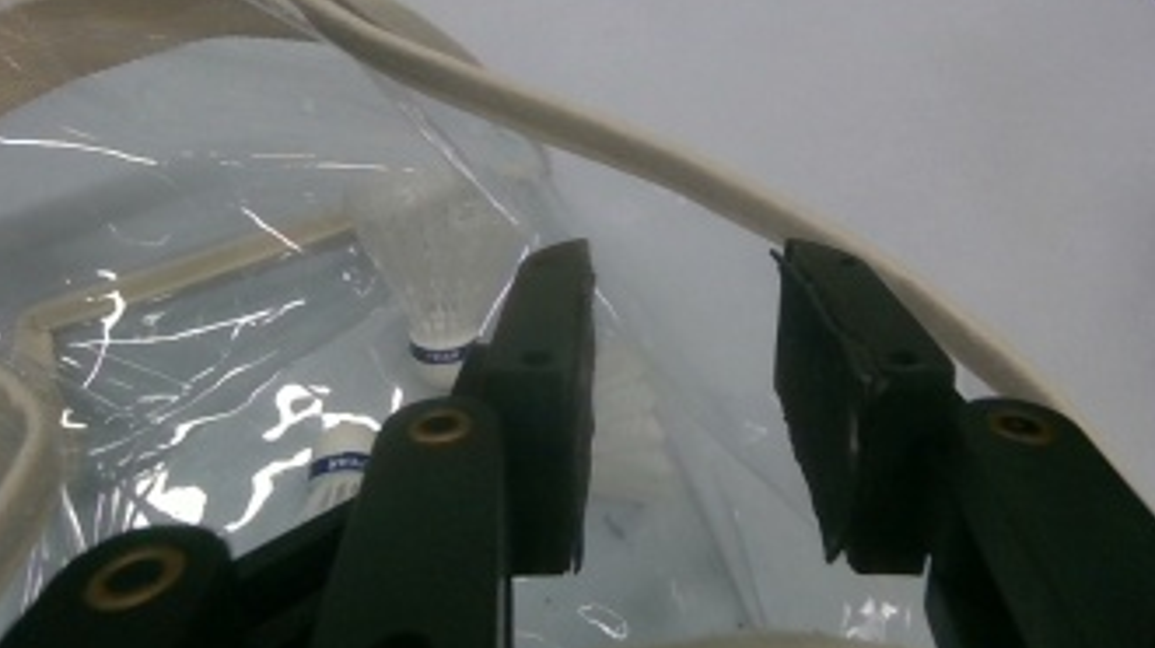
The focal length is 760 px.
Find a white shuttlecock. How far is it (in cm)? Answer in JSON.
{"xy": [446, 243], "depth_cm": 31.9}
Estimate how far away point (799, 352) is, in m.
0.094
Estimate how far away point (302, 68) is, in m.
0.332
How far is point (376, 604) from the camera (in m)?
0.051
